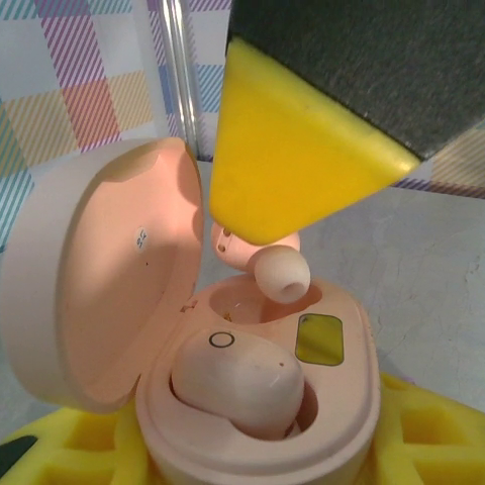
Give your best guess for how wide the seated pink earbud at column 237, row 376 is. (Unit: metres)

0.013 metres.

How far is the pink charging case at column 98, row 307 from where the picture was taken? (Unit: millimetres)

64 millimetres.

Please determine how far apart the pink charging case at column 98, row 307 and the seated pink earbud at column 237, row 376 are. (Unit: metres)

0.026 metres.

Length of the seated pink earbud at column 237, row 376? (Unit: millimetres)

20 millimetres.

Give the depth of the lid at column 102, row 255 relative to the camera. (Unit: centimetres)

6.7 centimetres.

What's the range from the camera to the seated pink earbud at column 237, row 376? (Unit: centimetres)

5.6 centimetres.

